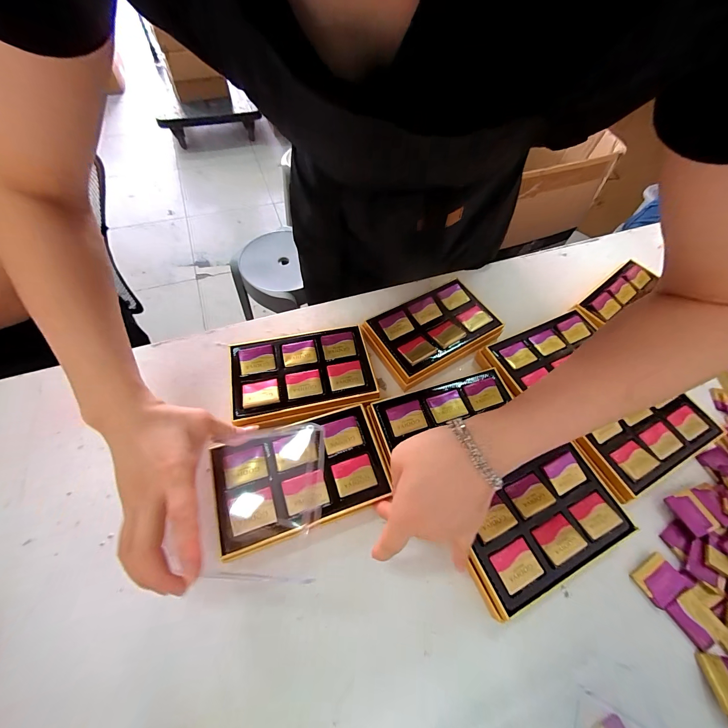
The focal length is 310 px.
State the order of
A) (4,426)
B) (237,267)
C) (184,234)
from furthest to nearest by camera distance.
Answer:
(184,234), (237,267), (4,426)

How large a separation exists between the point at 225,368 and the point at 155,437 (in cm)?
15.1

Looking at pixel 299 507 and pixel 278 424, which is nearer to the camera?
pixel 299 507

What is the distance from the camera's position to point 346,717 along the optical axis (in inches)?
9.67

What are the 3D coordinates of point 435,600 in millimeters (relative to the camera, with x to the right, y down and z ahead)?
(67, 222, 290)

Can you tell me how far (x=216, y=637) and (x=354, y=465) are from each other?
0.608 ft

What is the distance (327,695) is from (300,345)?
323mm

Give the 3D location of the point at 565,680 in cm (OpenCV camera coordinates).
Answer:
(16.8, 26.3, 25.7)

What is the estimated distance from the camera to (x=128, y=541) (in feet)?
0.748

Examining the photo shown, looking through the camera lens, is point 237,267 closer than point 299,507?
No

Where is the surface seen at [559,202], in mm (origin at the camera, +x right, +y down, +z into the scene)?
(591, -490, 933)

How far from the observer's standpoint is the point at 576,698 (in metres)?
0.250

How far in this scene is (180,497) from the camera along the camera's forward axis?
0.236 meters

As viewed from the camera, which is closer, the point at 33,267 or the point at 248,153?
the point at 33,267

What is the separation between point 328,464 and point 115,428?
18.5 cm

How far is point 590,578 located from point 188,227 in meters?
2.037

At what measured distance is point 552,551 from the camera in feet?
0.931

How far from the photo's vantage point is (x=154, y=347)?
400 millimetres

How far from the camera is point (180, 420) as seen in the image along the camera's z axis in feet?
0.868

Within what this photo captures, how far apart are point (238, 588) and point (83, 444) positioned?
232 millimetres

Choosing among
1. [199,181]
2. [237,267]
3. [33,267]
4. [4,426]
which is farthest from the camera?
[199,181]

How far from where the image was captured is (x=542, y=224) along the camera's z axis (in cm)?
97.5

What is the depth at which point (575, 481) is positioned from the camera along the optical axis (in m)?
0.318
